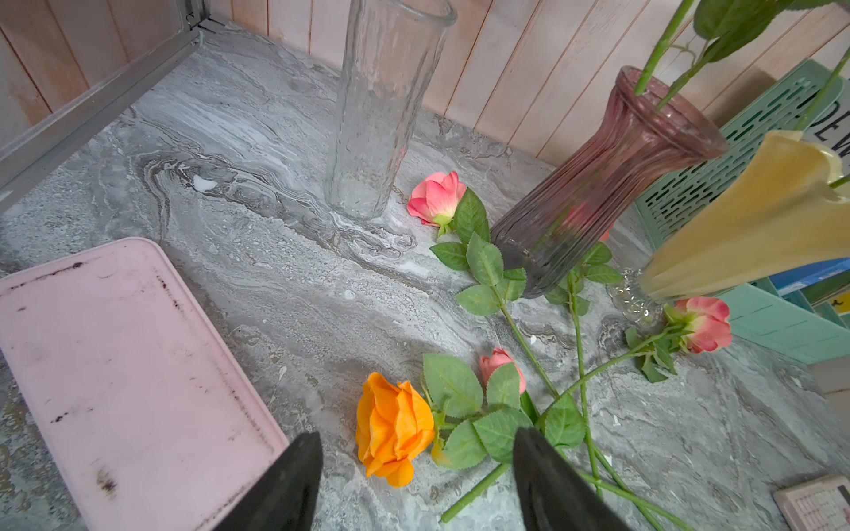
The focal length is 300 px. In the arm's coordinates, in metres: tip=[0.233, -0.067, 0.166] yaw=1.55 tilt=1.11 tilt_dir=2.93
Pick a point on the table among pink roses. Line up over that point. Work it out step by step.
Table among pink roses: pixel (292, 301)
Where the gripper would land: (343, 469)
Error right in the picture ≈ -0.061 m
Error up in the picture ≈ 0.119 m
Picture right, in the arm's axes = (cos(yaw), sin(yaw)) = (cos(1.55), sin(1.55)) = (0.021, 1.000)
Picture up, in the arm's axes = (-sin(yaw), cos(yaw)) = (-1.000, 0.021)
Move = error right * picture right + error up * picture up = -0.061 * (0.021, 1.000) + 0.119 * (-1.000, 0.021) = (-0.120, -0.059) m
New position = tip + move = (0.233, -0.067) + (-0.120, -0.059) = (0.113, -0.126) m
Distance to move = sqrt((-0.120)^2 + (-0.059)^2) = 0.134 m
Lined up before the move (within 0.02 m)? 0.134 >= 0.02, so no
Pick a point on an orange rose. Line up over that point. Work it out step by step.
Orange rose: pixel (395, 428)
Where the gripper would land: (343, 469)
Error right in the picture ≈ 0.024 m
Error up in the picture ≈ 0.018 m
Picture right, in the arm's axes = (cos(yaw), sin(yaw)) = (cos(1.55), sin(1.55)) = (0.021, 1.000)
Picture up, in the arm's axes = (-sin(yaw), cos(yaw)) = (-1.000, 0.021)
Move = error right * picture right + error up * picture up = 0.024 * (0.021, 1.000) + 0.018 * (-1.000, 0.021) = (-0.017, 0.024) m
New position = tip + move = (0.233, -0.067) + (-0.017, 0.024) = (0.216, -0.043) m
Distance to move = sqrt((-0.017)^2 + 0.024^2) = 0.029 m
Lined up before the move (within 0.02 m)? 0.029 >= 0.02, so no
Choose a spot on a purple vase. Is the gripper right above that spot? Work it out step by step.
Purple vase: pixel (598, 183)
Where the gripper would land: (343, 469)
Error right in the picture ≈ 0.169 m
Error up in the picture ≈ 0.190 m
Picture right, in the arm's axes = (cos(yaw), sin(yaw)) = (cos(1.55), sin(1.55)) = (0.021, 1.000)
Picture up, in the arm's axes = (-sin(yaw), cos(yaw)) = (-1.000, 0.021)
Move = error right * picture right + error up * picture up = 0.169 * (0.021, 1.000) + 0.190 * (-1.000, 0.021) = (-0.186, 0.173) m
New position = tip + move = (0.233, -0.067) + (-0.186, 0.173) = (0.047, 0.106) m
Distance to move = sqrt((-0.186)^2 + 0.173^2) = 0.254 m
Lined up (within 0.02 m)? 0.254 >= 0.02, so no
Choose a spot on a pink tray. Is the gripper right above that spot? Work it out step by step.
Pink tray: pixel (115, 367)
Where the gripper would land: (343, 469)
Error right in the picture ≈ -0.148 m
Error up in the picture ≈ 0.046 m
Picture right, in the arm's axes = (cos(yaw), sin(yaw)) = (cos(1.55), sin(1.55)) = (0.021, 1.000)
Picture up, in the arm's axes = (-sin(yaw), cos(yaw)) = (-1.000, 0.021)
Move = error right * picture right + error up * picture up = -0.148 * (0.021, 1.000) + 0.046 * (-1.000, 0.021) = (-0.049, -0.147) m
New position = tip + move = (0.233, -0.067) + (-0.049, -0.147) = (0.184, -0.214) m
Distance to move = sqrt((-0.049)^2 + (-0.147)^2) = 0.155 m
Lined up (within 0.02 m)? 0.155 >= 0.02, so no
